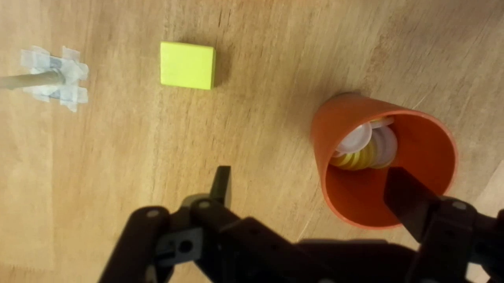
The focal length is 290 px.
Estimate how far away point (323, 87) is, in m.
0.23
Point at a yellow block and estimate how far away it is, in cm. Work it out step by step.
Pixel: (187, 66)
Edges: (160, 62), (215, 68)
Apparent span = sqrt((215 - 160)^2 + (68 - 62)^2) = 55 px
True span: about 3.6 cm
Distance = focal length * true span / apparent span = 290 * 3.6 / 55 = 19.0 cm
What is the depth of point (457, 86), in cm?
23.1
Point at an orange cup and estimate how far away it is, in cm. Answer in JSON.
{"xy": [330, 118], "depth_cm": 19.1}
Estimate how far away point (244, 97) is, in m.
0.23
